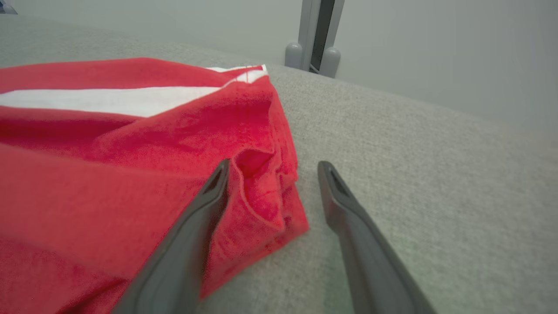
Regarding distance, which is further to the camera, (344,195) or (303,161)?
(303,161)

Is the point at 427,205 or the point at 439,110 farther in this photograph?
the point at 439,110

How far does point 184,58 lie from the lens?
21.7 centimetres

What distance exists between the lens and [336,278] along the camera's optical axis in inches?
3.73

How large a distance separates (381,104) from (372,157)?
0.066 m

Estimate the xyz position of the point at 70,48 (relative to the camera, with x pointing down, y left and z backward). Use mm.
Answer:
(-116, 227, -223)

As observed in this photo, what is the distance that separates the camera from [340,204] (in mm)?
83

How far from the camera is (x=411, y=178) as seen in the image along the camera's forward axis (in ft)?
0.446

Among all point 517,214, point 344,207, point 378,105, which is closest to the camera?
point 344,207

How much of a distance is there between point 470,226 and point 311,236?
0.093 m

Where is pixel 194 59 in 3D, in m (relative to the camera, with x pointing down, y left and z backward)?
(-0.097, 0.085, -0.216)

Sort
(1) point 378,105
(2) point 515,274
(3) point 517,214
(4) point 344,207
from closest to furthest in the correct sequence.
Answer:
(4) point 344,207 → (2) point 515,274 → (3) point 517,214 → (1) point 378,105

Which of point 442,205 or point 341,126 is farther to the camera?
point 341,126

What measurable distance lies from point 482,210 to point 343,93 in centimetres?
12.9

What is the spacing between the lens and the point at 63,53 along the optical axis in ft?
0.705

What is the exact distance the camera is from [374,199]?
0.398ft

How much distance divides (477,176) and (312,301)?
14.1 centimetres

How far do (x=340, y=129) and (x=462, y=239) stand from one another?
96mm

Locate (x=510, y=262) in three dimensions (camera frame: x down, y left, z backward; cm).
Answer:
(5.7, -12.2, -10.6)

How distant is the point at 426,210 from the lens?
0.398 feet

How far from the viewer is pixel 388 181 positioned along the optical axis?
0.132 m

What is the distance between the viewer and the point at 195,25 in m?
0.436

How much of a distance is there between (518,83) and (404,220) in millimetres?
418
